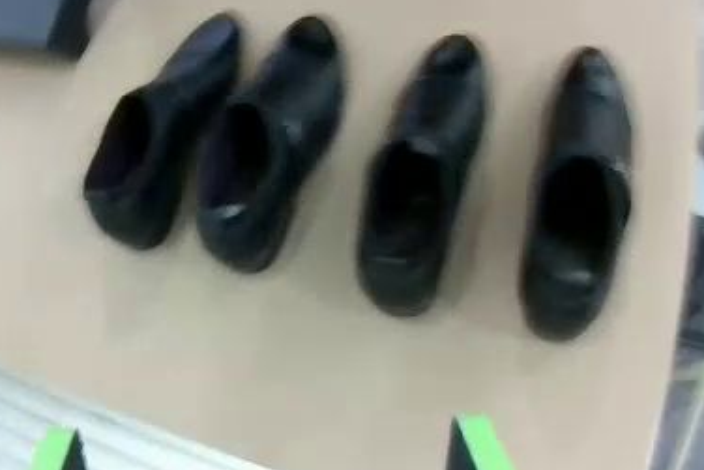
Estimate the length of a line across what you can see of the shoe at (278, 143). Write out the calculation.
True span ≈ 9.6 cm
Edge pixels: (220, 116), (316, 162)
Span in the image = √((316 - 220)² + (162 - 116)²) = 106 px
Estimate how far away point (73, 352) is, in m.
0.644
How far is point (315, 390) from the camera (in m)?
0.563
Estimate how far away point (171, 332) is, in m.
0.621
